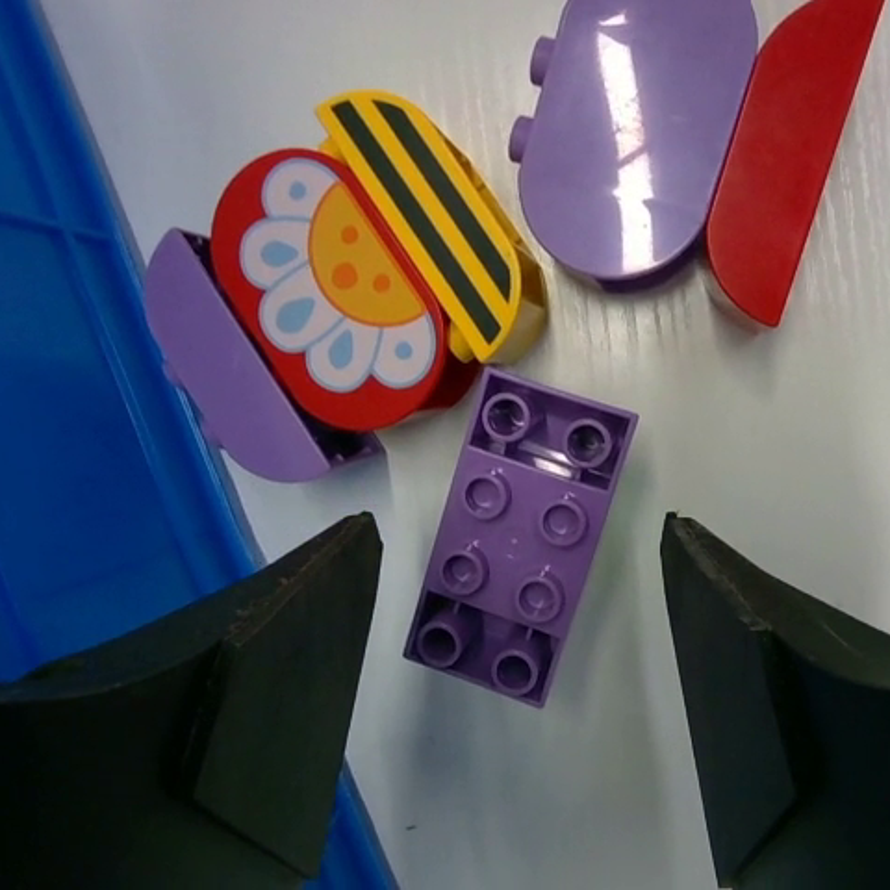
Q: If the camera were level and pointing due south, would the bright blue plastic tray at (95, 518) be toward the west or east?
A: east
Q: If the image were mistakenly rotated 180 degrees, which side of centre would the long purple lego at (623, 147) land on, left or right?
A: left
